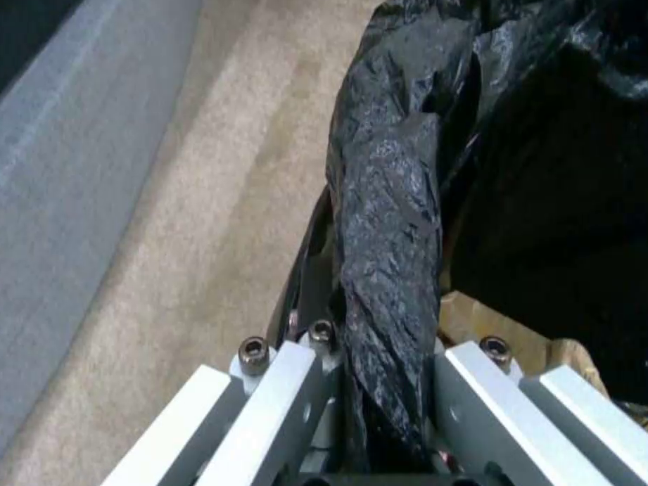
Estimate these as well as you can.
Euclidean the surface at (46, 92)–the surface at (317, 98) ... 14.8 in.
distance from camera to the surface at (46, 92) ... 12.8 in.
depth reading for the surface at (164, 326) ... 16.9 in.
Distance (the surface at (181, 47), the surface at (144, 81)) ... 4.3 in.
distance from camera to the surface at (317, 98) ... 23.2 in.
the surface at (164, 326)–the surface at (125, 15) distance ... 11.2 in.
additional distance the surface at (181, 47) beyond the surface at (125, 15) ... 5.2 in.
